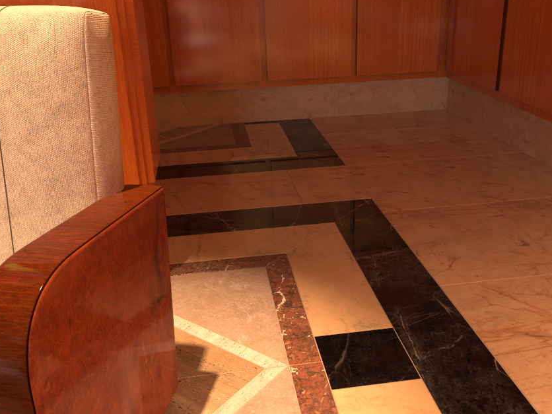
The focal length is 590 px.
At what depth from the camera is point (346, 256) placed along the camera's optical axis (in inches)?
86.9

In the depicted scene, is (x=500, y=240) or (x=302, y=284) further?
(x=500, y=240)

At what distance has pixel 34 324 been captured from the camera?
88cm

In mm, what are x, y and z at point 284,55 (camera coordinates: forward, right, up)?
(3970, 61, 1029)

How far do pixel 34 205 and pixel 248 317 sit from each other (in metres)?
0.82

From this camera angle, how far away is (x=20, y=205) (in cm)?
125

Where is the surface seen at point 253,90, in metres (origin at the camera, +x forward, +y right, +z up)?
(4.08, -0.15, 0.82)

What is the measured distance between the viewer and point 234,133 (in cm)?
390

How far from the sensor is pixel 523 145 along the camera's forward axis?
10.8ft

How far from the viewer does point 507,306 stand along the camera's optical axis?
1850 mm

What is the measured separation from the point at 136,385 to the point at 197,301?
0.72 metres

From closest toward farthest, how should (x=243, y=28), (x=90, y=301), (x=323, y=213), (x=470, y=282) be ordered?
(x=90, y=301) < (x=470, y=282) < (x=323, y=213) < (x=243, y=28)

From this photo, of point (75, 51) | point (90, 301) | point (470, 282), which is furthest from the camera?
point (470, 282)

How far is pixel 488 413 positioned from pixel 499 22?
260cm

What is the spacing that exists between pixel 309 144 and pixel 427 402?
90.5 inches

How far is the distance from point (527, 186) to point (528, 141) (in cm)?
55

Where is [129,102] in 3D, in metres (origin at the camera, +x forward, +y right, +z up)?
(1.82, -0.45, 0.32)

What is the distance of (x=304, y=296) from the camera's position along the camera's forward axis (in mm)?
1957

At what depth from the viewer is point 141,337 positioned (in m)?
1.26

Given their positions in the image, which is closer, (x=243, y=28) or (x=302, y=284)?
(x=302, y=284)

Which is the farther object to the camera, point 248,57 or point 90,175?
point 248,57

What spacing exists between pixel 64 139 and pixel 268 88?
2985 millimetres

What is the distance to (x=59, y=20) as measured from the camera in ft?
3.82
